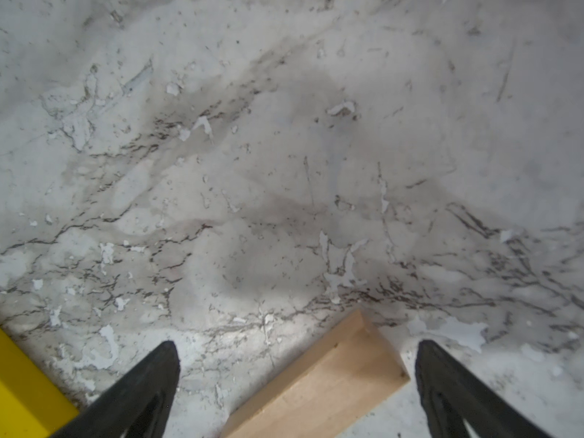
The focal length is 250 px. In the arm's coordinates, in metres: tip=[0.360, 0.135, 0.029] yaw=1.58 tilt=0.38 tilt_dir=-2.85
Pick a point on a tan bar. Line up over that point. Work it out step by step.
Tan bar: at (321, 379)
Going straight down, the gripper lands at: (297, 325)
Gap right in the image ≈ 0.012 m
Gap up in the image ≈ -0.013 m
Image right, in the arm's axes = (cos(yaw), sin(yaw)) = (cos(1.58), sin(1.58)) = (-0.009, 1.000)
Image up, in the arm's axes = (-sin(yaw), cos(yaw)) = (-1.000, -0.009)
Move = gap right × image right + gap up × image up = 0.012 × (-0.009, 1.000) + (-0.013) × (-1.000, -0.009) = (0.013, 0.012) m
Target = tip + move = (0.360, 0.135) + (0.013, 0.012) = (0.373, 0.147) m
Distance to move = √(0.013² + 0.012²) = 0.018 m
Lined up before the move (within 0.02 m)? 0.018 < 0.02, so yes
